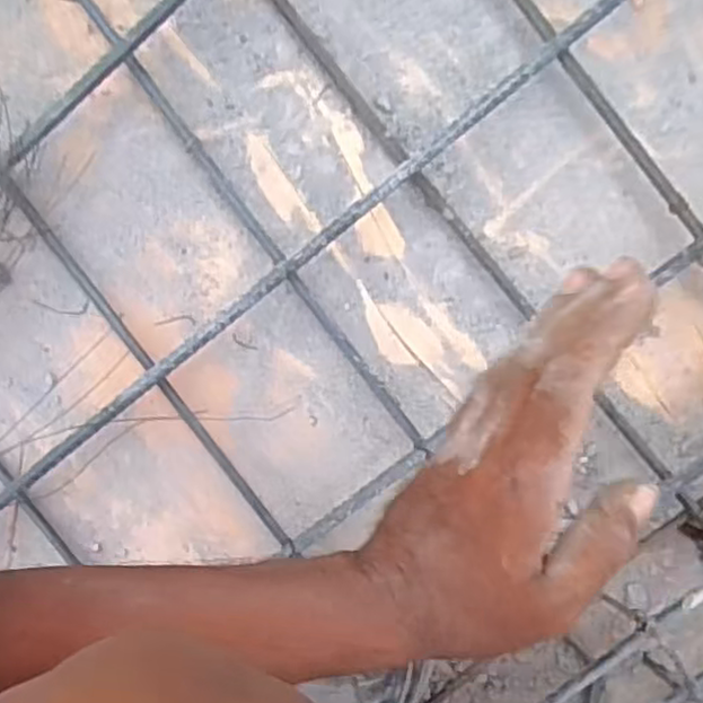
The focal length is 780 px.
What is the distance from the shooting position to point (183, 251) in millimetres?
542

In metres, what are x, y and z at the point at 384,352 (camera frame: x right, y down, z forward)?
(0.019, 0.005, 0.560)

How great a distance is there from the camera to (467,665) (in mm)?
575

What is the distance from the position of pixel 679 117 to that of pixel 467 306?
181mm

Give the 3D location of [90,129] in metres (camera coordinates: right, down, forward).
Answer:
(-0.178, -0.146, 0.531)

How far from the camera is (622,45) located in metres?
0.576

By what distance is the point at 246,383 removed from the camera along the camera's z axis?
1.789 ft

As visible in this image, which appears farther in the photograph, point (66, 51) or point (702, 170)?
point (702, 170)

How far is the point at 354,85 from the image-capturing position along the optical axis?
1.797 ft

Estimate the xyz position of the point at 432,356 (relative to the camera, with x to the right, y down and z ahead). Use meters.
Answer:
(0.052, 0.007, 0.561)

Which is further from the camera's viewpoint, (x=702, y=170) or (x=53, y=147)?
(x=702, y=170)

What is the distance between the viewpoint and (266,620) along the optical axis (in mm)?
308

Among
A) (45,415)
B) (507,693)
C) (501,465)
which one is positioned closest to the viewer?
(501,465)

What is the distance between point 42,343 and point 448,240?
0.938 ft

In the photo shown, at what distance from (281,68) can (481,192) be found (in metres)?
0.156

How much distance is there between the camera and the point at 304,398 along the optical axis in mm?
552

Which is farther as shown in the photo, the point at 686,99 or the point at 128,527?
the point at 686,99

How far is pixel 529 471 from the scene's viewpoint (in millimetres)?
328

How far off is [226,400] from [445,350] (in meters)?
0.154

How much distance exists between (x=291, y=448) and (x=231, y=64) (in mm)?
258

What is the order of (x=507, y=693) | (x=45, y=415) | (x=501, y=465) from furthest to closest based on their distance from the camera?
(x=507, y=693) > (x=45, y=415) > (x=501, y=465)

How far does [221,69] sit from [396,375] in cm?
23.4

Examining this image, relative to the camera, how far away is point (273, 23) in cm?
54.7
